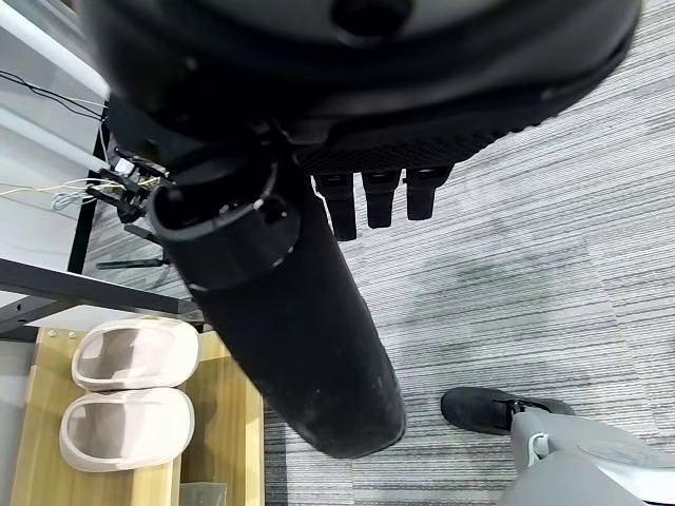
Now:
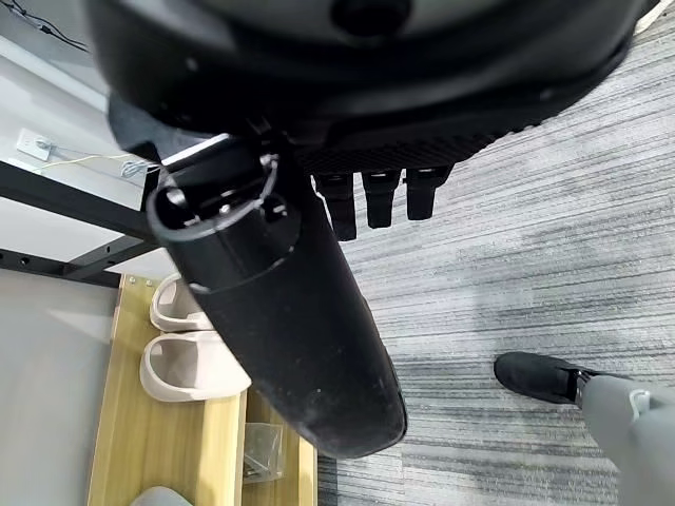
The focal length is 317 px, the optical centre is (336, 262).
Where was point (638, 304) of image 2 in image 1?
[563, 336]
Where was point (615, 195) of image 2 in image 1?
[537, 235]
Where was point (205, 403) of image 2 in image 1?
[133, 472]
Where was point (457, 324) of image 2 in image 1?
[404, 360]
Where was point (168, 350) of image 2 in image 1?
[91, 414]
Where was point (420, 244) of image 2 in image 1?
[367, 280]
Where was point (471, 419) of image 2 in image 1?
[421, 458]
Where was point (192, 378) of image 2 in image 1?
[118, 447]
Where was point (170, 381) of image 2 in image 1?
[92, 451]
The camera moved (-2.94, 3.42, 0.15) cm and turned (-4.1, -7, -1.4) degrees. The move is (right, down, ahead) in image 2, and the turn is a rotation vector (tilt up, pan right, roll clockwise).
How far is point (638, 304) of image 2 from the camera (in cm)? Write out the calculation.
Same point in image 1: (563, 336)
Lens distortion: small
Without the rotation = (563, 336) rotated by (4.1, 7, 1.4) degrees = (621, 325)
Shift in y = 325 - 304 = 21 px
Pixels from centre = 325 - 262 = 63 px
Depth = (focal length * move down - pixels from centre * move ahead) / shift = (317 * 3.42 - 63 * 0.15) / 21 = (1084.14 - 9.45) / 21 = 1074.69 / 21 = 51.2 cm
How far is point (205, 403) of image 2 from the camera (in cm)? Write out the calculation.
Same point in image 1: (133, 472)
Lens distortion: small
Without the rotation = (133, 472) rotated by (4.1, 7, 1.4) degrees = (187, 425)
Shift in y = 425 - 403 = 22 px
Pixels from centre = 425 - 262 = 163 px
Depth = (focal length * move down - pixels from centre * move ahead) / shift = (317 * 3.42 - 163 * 0.15) / 22 = (1084.14 - 24.45) / 22 = 1059.69 / 22 = 48.2 cm
